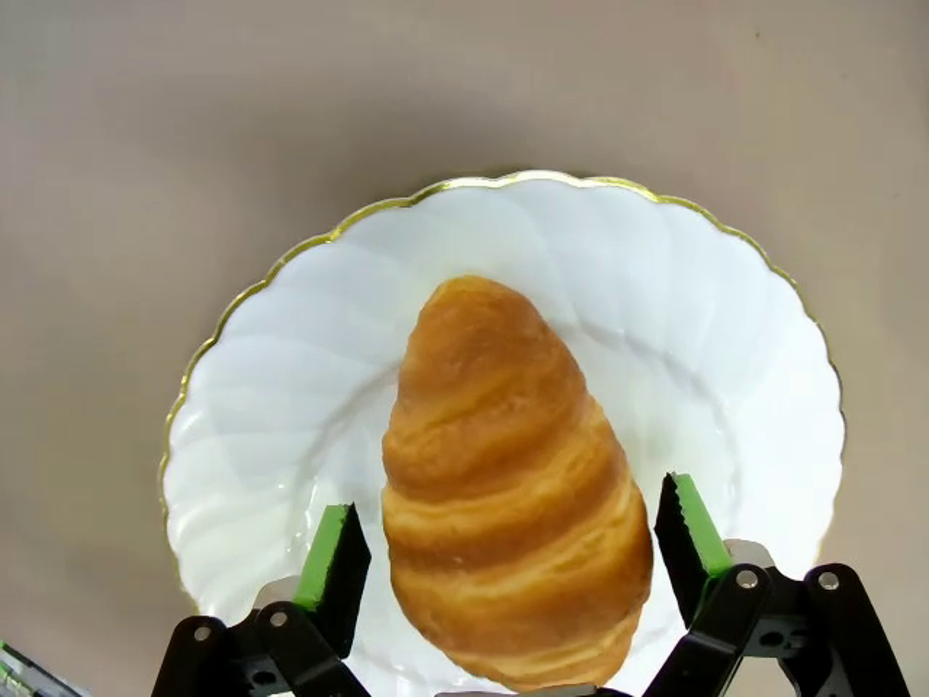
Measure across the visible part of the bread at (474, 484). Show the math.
Physical size ≈ 5.8 cm
Edges: (383, 491), (629, 473)
Size in pixels = √((629 - 383)² + (491 - 473)²) = 247 px
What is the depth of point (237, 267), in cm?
13.0
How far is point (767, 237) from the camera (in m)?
0.137
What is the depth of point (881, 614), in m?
0.211
